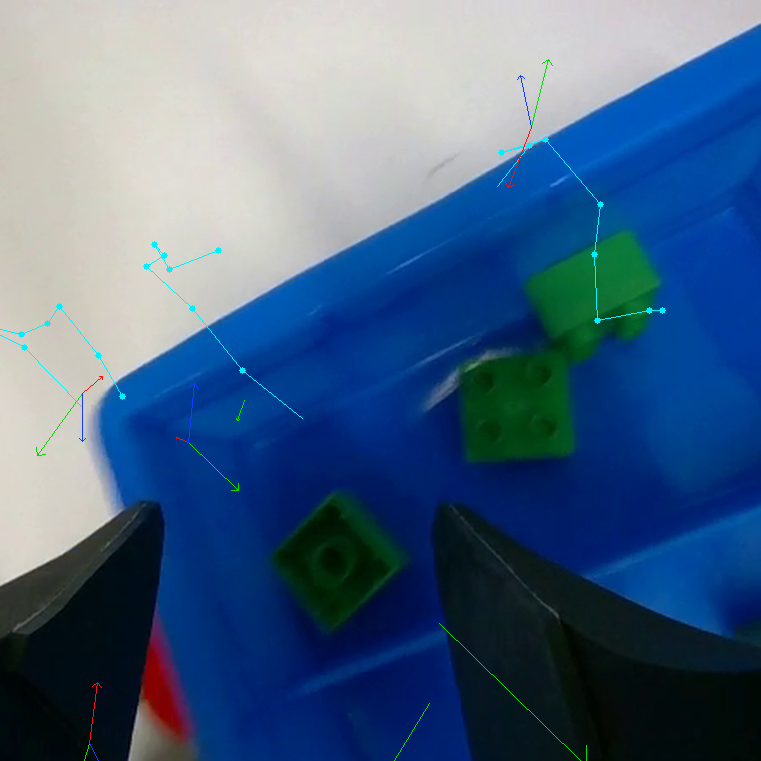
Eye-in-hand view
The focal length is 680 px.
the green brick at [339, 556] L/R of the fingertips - right
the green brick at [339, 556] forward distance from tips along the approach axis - 26 mm
